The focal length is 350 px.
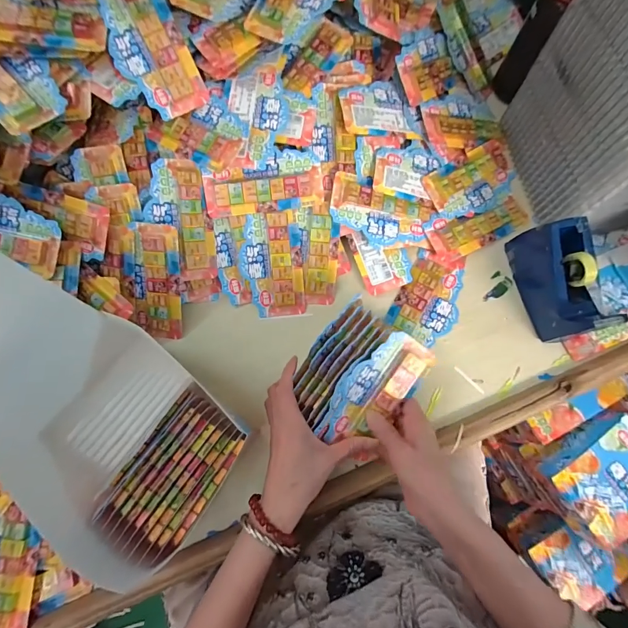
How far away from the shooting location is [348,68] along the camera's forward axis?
18.24 inches

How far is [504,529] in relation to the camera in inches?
35.38

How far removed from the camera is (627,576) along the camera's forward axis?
783 millimetres

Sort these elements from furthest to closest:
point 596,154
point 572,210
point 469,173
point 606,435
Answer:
point 606,435, point 469,173, point 572,210, point 596,154

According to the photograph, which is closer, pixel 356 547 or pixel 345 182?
pixel 356 547

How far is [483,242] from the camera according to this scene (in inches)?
18.62

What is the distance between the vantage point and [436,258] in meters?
0.471

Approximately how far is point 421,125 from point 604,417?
0.689 metres

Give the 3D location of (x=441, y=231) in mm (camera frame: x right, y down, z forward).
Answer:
(168, -110, 468)

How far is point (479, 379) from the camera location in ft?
1.462

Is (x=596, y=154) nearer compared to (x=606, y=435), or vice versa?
(x=596, y=154)

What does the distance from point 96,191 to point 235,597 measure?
439mm

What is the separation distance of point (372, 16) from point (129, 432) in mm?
583

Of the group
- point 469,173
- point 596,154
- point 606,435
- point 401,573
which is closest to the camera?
point 401,573

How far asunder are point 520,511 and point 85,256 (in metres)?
1.076

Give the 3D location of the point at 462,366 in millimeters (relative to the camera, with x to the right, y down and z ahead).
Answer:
(186, 65, 450)

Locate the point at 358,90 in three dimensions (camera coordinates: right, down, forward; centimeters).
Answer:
(5.5, -28.0, 43.5)

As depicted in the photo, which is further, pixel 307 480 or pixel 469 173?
pixel 469 173

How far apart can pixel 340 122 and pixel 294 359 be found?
29.4 cm

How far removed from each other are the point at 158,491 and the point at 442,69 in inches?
24.11

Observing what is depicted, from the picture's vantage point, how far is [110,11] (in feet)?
1.198

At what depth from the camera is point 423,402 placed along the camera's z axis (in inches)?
17.06

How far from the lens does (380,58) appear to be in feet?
1.571
